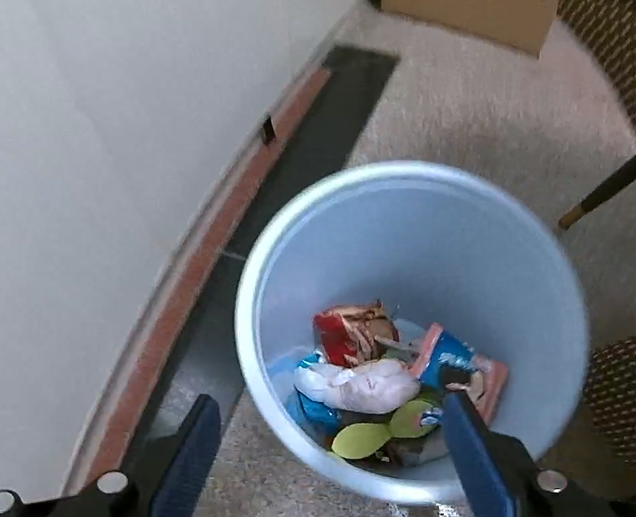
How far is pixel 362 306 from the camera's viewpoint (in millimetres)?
429

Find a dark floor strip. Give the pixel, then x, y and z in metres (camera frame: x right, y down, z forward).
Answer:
[326, 117], at (0.015, -0.264, 0.741)

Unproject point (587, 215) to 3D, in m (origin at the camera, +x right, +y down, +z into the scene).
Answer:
(0.485, -0.088, 0.628)

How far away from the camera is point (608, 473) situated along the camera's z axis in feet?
1.351

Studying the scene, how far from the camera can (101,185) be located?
0.299 m

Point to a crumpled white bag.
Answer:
(365, 386)

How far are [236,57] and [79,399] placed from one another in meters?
0.398

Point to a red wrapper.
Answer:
(350, 326)

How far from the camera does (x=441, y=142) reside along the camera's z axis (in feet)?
2.321

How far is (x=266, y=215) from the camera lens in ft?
2.080

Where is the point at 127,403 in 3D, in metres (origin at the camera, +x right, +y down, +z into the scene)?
(-0.223, 0.164, 0.421)

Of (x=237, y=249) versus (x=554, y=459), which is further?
(x=237, y=249)

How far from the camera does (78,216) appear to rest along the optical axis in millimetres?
283

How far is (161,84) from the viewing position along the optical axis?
1.067 feet

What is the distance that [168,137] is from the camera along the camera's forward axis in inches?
14.35

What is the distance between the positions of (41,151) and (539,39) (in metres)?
1.077

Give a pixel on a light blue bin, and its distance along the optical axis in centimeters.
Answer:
(392, 243), 36.6 centimeters

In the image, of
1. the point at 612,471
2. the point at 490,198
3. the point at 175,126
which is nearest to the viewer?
the point at 490,198

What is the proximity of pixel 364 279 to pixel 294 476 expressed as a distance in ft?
0.840

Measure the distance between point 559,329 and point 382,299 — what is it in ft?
0.629

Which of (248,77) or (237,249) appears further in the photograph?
(237,249)
